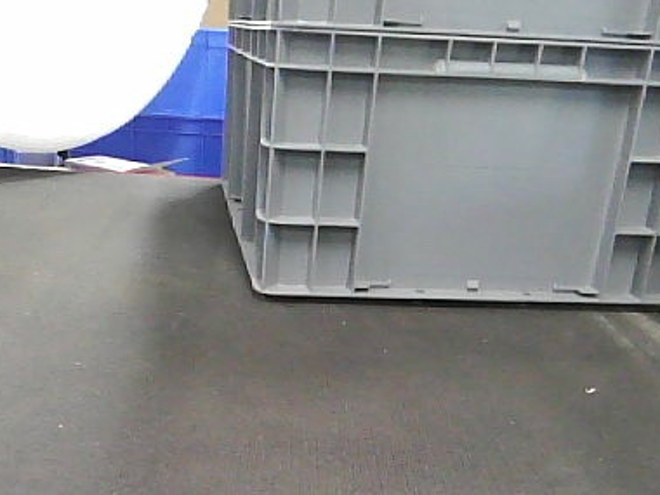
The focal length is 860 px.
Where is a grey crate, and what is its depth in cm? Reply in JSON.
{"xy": [481, 115], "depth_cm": 72.4}
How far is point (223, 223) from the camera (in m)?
1.045
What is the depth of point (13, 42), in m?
1.136
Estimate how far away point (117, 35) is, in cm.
125.0
